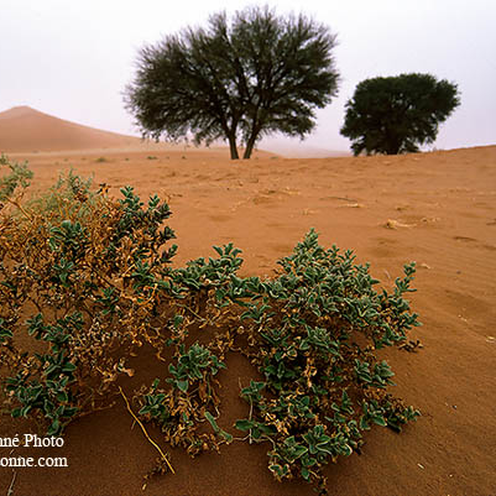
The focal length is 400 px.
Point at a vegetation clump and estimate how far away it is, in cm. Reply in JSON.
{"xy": [188, 323], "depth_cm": 71.7}
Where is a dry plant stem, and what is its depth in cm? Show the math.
Location: (146, 431)
Endpoints: (119, 386), (173, 473)
Size in the image = √((173 − 119)² + (473 − 386)²) = 102 px
Real size ≈ 17.2 cm
Distance from the camera = focal length × real size ÷ size in the image = 400 × 17.2 ÷ 102 = 67.5 cm
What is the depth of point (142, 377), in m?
0.74
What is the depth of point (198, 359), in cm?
67.5
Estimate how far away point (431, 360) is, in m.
0.82
